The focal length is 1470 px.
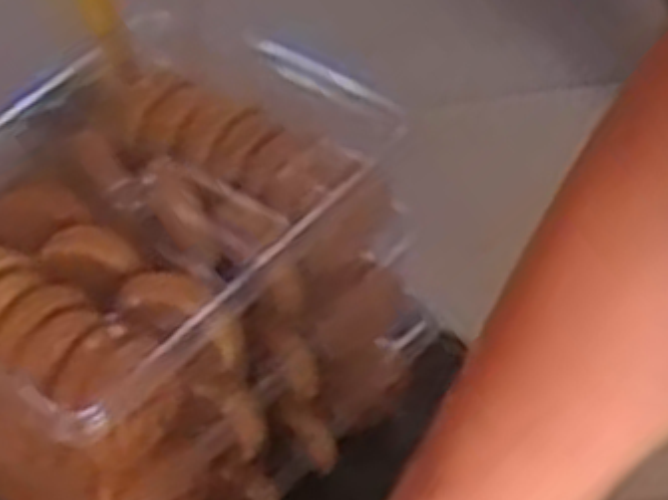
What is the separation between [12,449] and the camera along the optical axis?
4.080ft

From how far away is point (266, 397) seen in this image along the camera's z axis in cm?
120.5

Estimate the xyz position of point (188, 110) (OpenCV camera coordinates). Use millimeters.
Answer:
(-125, -120, 1284)

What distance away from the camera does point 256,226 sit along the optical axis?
1.218 meters

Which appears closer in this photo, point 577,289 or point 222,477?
point 577,289

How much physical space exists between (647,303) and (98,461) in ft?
2.544

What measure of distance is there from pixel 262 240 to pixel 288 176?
0.057 meters

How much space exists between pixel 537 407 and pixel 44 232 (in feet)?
2.838

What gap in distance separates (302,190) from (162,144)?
0.136m

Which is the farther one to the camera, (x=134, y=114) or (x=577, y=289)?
(x=134, y=114)

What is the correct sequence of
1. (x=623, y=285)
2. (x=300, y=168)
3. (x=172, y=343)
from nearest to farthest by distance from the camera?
(x=623, y=285) → (x=172, y=343) → (x=300, y=168)

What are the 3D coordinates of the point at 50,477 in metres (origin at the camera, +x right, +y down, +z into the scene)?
(-0.236, 0.190, 1.242)

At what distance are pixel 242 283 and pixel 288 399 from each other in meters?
0.223

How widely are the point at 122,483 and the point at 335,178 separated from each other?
0.297m

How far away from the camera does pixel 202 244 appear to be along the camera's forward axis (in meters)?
1.201

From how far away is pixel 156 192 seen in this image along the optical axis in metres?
1.218

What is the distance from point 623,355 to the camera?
42.7 cm

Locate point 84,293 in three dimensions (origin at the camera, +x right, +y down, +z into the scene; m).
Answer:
(-0.195, 0.035, 1.170)

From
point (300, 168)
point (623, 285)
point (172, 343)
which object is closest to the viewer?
point (623, 285)

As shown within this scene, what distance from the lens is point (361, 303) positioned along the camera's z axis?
1295mm

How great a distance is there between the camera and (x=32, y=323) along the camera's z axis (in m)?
1.144

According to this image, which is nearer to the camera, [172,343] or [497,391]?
[497,391]

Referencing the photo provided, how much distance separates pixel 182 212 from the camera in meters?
1.197
